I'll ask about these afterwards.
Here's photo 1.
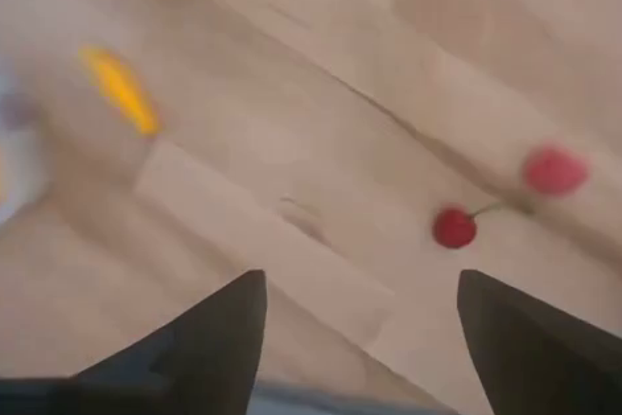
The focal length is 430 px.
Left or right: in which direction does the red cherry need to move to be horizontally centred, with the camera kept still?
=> left
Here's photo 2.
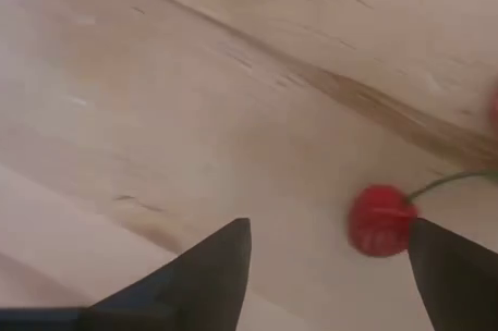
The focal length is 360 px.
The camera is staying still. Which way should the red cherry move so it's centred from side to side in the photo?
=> left
